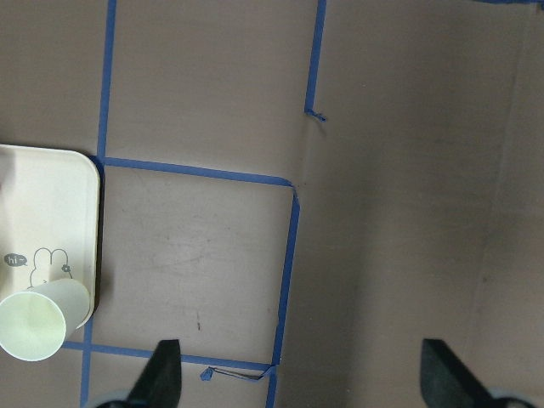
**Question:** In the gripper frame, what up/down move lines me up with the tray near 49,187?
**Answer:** Up: 4.3 cm.

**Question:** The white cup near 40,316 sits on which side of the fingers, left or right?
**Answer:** Left.

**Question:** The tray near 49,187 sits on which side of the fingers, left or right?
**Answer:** Left.

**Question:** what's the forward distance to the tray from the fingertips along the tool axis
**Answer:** 32.0 cm.

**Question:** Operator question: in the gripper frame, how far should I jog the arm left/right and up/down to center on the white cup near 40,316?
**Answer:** Left: 29.8 cm, then down: 11.2 cm.

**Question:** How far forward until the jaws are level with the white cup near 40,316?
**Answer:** 30.2 cm.

